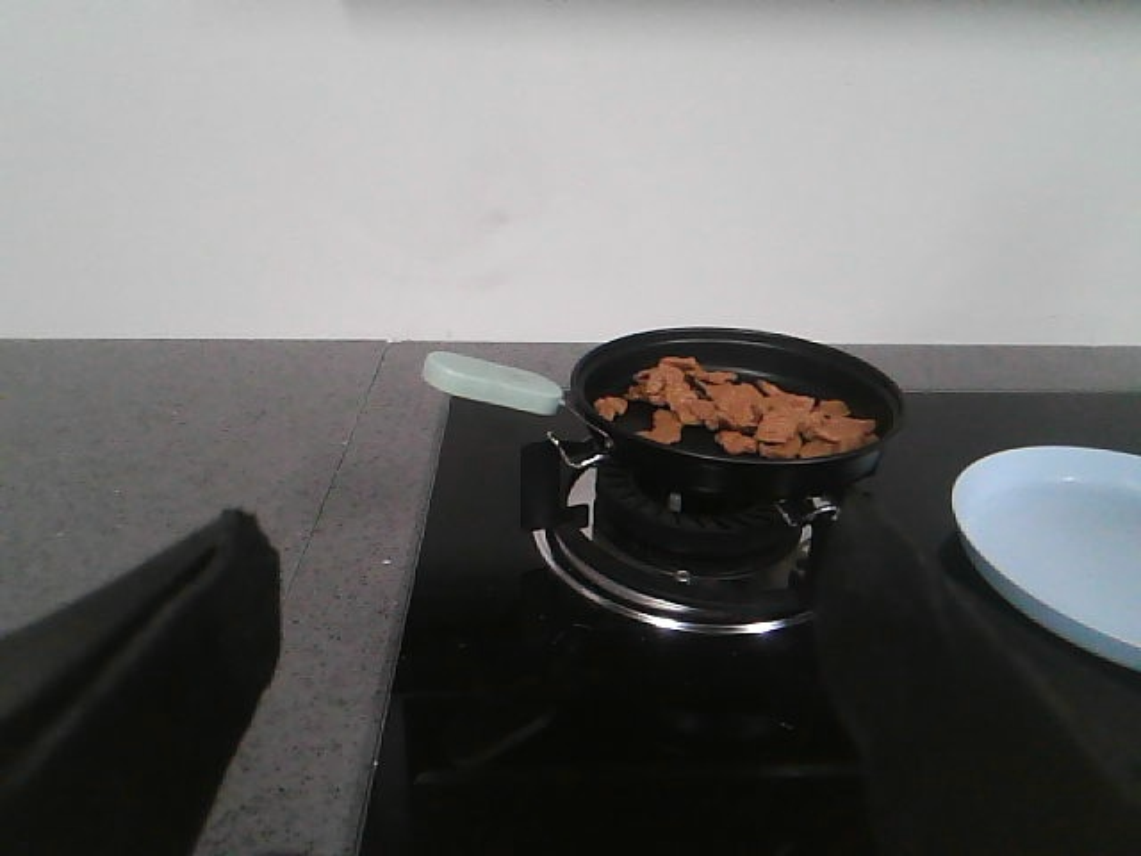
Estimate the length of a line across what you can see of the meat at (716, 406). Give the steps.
Physical size: about 12.7 cm
Opposite edges: (627, 392), (873, 432)
Size in pixels = sqrt((873 - 627)^2 + (432 - 392)^2) = 249 px
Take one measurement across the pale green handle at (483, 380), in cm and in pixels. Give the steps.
Physical size: about 6.4 cm
Opposite edges: (423, 366), (561, 400)
Size in pixels = sqrt((561 - 423)^2 + (400 - 366)^2) = 142 px
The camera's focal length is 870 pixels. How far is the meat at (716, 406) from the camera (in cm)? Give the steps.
Depth = focal length * physical size / size in pixels = 870 * 12.7 / 249 = 44.4 cm
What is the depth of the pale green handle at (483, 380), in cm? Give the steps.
Depth = focal length * physical size / size in pixels = 870 * 6.4 / 142 = 39.2 cm
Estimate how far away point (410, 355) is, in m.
0.691
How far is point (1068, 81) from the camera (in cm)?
64.2
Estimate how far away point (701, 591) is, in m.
0.405
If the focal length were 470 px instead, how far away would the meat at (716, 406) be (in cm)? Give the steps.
Depth = focal length * physical size / size in pixels = 470 * 12.7 / 249 = 24.0 cm
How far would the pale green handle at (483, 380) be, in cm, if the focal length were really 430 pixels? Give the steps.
Depth = focal length * physical size / size in pixels = 430 * 6.4 / 142 = 19.4 cm
